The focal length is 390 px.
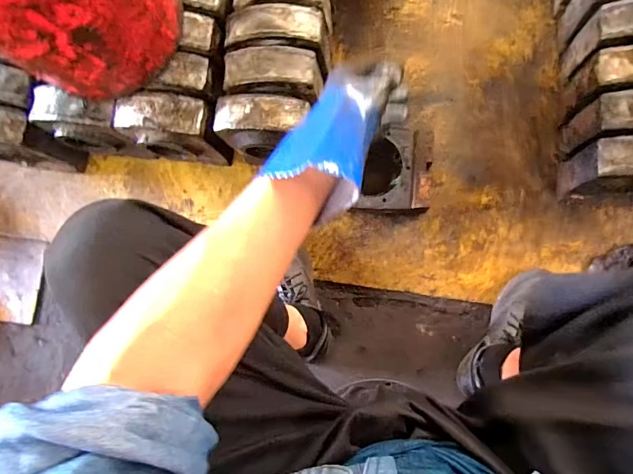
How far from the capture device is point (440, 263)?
30.26 inches

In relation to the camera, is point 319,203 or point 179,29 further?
point 179,29

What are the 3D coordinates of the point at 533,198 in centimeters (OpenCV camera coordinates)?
(43.4, -7.7, 75.4)

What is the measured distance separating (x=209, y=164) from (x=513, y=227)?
2.120 feet

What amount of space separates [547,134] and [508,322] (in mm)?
399

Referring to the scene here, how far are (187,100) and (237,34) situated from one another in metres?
0.145

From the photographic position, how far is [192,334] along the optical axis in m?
0.285

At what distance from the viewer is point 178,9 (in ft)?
2.291

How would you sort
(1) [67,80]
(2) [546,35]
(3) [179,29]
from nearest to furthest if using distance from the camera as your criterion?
(1) [67,80]
(3) [179,29]
(2) [546,35]

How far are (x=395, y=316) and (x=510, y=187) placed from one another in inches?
13.60

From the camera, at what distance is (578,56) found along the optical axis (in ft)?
2.245

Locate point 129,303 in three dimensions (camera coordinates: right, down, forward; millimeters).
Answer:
(-131, 47, 292)

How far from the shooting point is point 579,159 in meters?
0.657

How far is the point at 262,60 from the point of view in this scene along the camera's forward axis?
26.76 inches

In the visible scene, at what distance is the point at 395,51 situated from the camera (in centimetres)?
84.0

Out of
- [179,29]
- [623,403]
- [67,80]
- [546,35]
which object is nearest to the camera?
[623,403]

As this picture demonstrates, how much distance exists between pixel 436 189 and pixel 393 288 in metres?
0.219

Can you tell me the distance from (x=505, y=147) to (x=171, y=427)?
0.763 meters

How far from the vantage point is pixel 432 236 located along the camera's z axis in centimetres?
77.8

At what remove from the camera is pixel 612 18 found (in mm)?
603

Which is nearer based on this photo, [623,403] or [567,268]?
[623,403]

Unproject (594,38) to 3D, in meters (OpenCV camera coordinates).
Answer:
(0.470, -0.336, 0.629)

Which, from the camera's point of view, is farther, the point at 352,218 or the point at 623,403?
the point at 352,218
